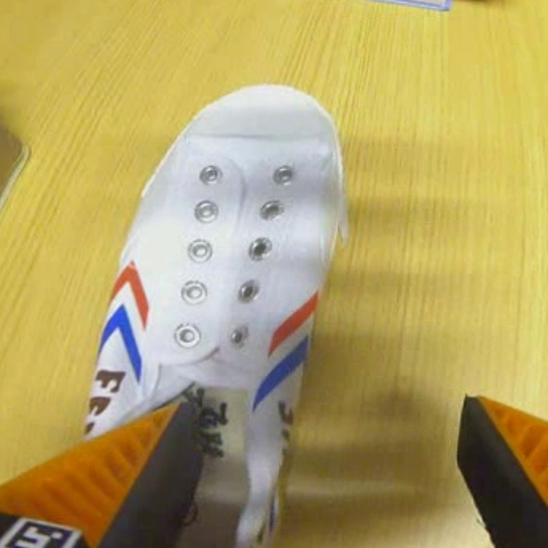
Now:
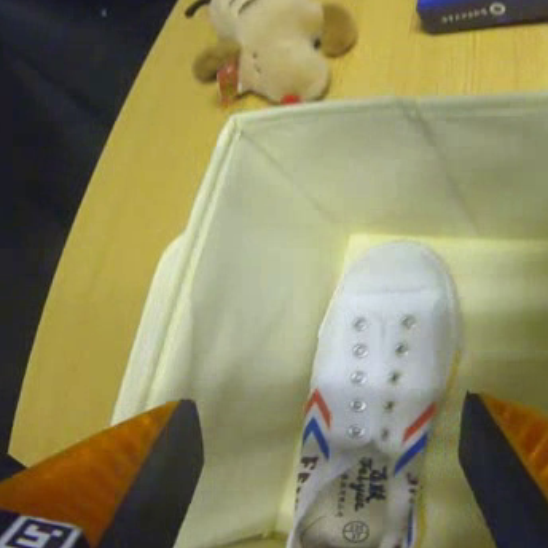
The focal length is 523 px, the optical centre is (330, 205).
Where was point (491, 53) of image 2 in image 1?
out of view
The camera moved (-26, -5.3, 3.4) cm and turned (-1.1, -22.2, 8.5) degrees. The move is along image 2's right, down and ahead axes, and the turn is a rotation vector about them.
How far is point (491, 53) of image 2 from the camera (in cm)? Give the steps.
In image 1: out of view, so can't triangulate
Depth ≈ 42.5 cm
